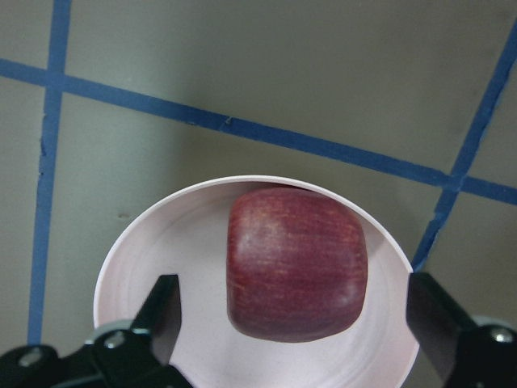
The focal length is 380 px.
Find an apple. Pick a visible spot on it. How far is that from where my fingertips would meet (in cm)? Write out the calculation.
Where the fingertips would meet: at (292, 284), depth ≈ 15.9 cm
Apple: at (296, 259), depth ≈ 15.9 cm
Forward = object depth − fingertip depth = 15.9 − 15.9 = 0.0 cm
Right of the fingertips ≈ 0.2 cm
Down from the fingertips ≈ -1.1 cm
Straight-line distance = √(forward² + right² + down²) = √(0.0² + 0.2² + (-1.1)²) = 1.1 cm
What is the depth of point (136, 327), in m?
0.108
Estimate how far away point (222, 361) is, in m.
0.261
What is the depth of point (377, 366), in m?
0.245
